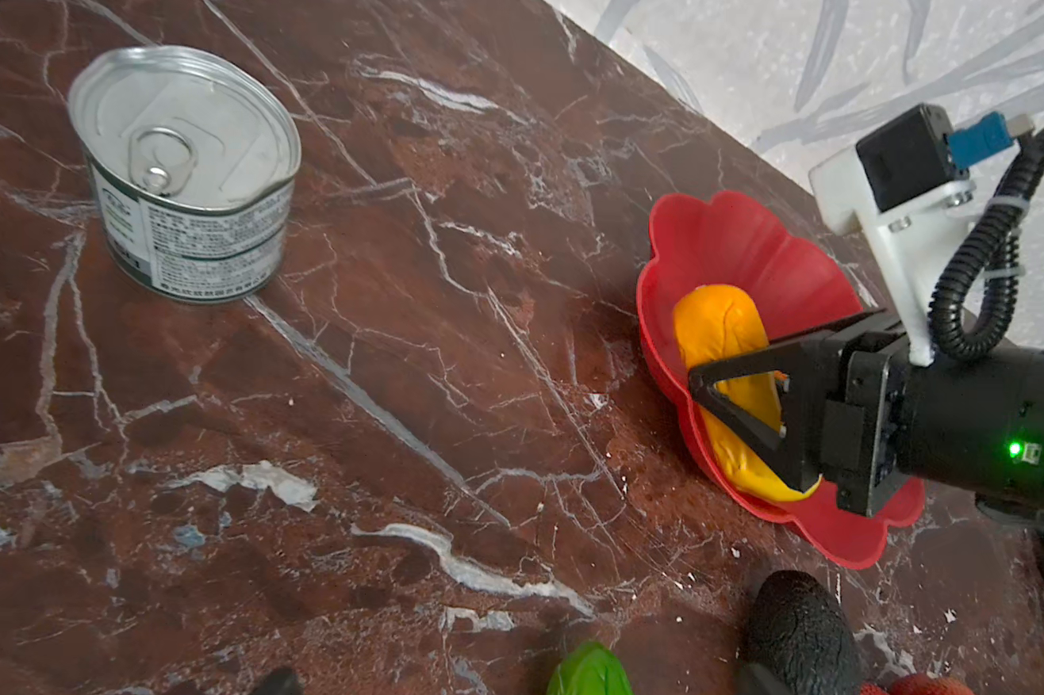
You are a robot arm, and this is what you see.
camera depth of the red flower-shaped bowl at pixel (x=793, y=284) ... 43 centimetres
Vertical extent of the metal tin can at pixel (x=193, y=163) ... 6 centimetres
